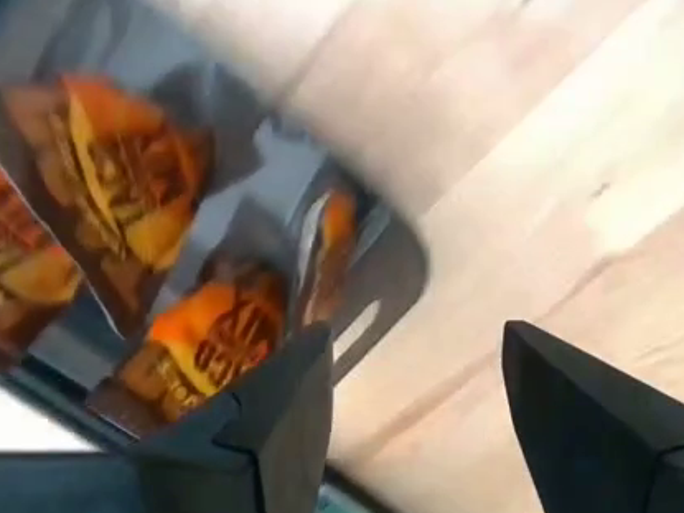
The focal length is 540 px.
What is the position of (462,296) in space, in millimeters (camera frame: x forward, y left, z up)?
(292, -67, -22)

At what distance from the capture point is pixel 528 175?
265 mm

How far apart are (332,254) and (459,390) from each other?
120 millimetres

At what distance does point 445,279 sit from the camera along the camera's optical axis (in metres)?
0.289

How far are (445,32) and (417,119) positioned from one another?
41 millimetres

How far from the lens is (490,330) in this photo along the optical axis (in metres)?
0.300

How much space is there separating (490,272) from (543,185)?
0.054 m

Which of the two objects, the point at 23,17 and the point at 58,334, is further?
the point at 58,334

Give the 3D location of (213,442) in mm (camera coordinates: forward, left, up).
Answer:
(61, 14, -21)

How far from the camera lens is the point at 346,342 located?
1.004 ft

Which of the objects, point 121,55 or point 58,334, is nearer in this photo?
point 121,55

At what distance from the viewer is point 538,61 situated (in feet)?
0.803

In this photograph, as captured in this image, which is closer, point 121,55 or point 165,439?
point 165,439

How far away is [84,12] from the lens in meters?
0.244

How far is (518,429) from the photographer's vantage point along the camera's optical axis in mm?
97

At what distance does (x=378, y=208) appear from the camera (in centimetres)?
27.5

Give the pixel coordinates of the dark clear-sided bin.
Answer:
(381, 271)

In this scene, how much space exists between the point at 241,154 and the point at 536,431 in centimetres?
21.2
